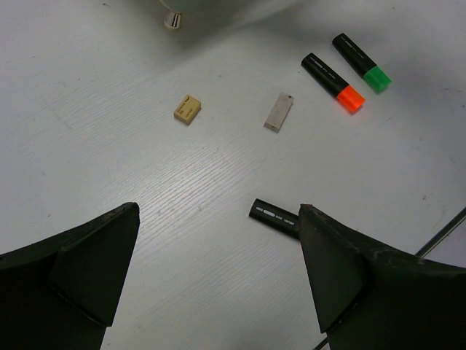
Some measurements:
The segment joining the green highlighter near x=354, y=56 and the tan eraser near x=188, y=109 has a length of 25.9 centimeters.
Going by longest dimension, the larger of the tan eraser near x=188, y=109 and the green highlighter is the green highlighter.
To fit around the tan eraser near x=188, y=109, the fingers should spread 2.4 centimeters.
